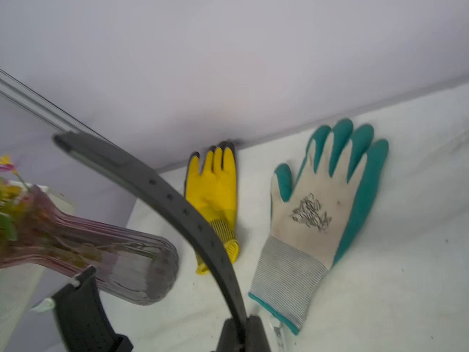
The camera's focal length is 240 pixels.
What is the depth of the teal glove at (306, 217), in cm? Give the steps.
Physical size ≈ 21.4 cm
Opposite edges: (257, 301), (362, 125)
Apparent size = √((362 − 257)² + (301 − 125)²) = 205 px
Depth = focal length × physical size ÷ apparent size = 240 × 21.4 ÷ 205 = 25.1 cm
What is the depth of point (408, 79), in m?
0.276
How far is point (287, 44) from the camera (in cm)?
28.4
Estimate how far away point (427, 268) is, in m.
0.199
